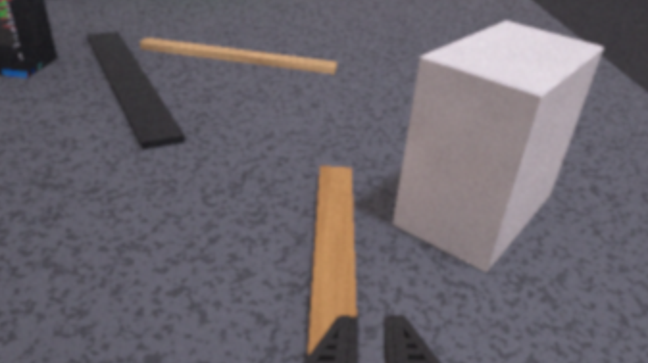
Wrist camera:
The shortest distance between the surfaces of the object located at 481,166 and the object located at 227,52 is 16 centimetres.
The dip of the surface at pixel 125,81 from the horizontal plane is 1°.
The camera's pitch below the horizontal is 33°.
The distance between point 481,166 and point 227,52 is 29 centimetres.
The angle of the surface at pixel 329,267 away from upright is 90°.
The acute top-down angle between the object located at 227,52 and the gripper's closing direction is 5°.
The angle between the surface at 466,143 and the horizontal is 90°.
